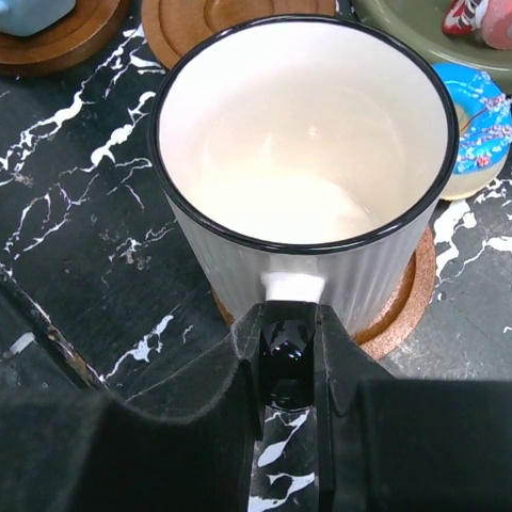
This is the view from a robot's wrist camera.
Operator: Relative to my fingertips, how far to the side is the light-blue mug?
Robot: Maybe 14.3 centimetres left.
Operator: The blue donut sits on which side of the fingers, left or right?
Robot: Pretty sure it's right.
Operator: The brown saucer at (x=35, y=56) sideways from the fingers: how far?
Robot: Probably 14.3 centimetres left.
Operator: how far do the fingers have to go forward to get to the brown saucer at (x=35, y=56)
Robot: Around 16.7 centimetres forward.
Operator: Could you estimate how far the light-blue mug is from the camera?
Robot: 23.8 centimetres or so.
